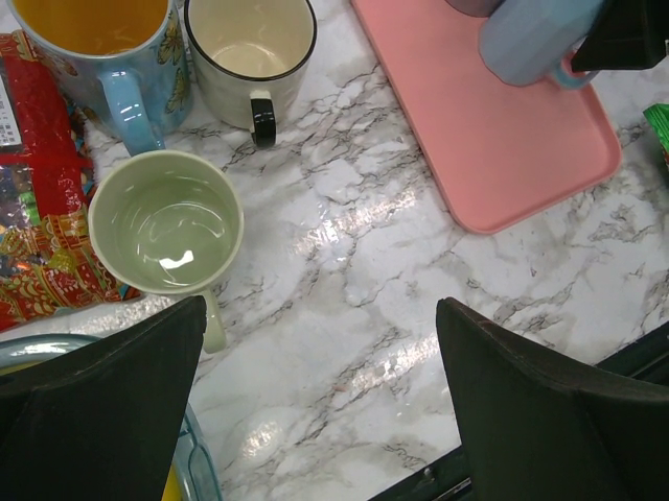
[request] Which way — left or right — should the gripper slide to avoid the pink tray at <509, 150>?
[reply] left
[request] I need the pale green mug lined up with the gripper without moving the gripper. Should I move it left or right, as it appears in the image?
[reply] right
[request] With a forward move of 9.9 cm, do the fingertips end up beyond where they'd be level with the pale green mug? True or false?
[reply] False.
[request] Relative to the blue cup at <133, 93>, which way is the pink tray at <509, 150> in the photo: right or left?
[reply] right
[request] which way from the handle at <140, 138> is the gripper in the image, left or right?
[reply] right
[request] Along the gripper's pointing axis, does a displacement of 7 cm leave the fingertips short of the plane level with the handle? True or false?
[reply] True.
